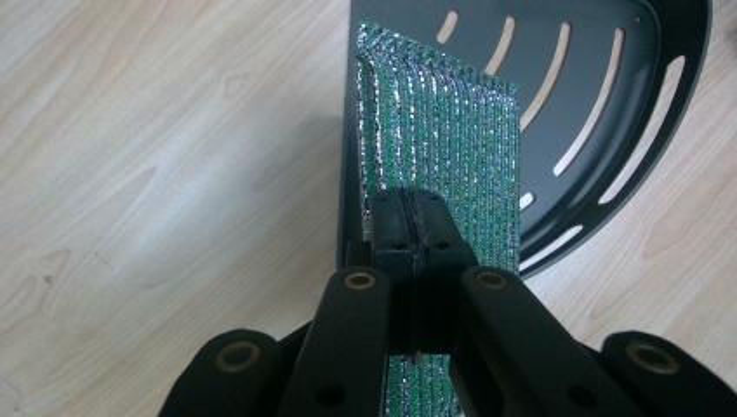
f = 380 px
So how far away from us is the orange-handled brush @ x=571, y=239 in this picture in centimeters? I don't see an orange-handled brush.
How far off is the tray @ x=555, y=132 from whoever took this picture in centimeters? About 26.1 cm.
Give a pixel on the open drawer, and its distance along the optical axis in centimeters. The camera can't see the open drawer from here.
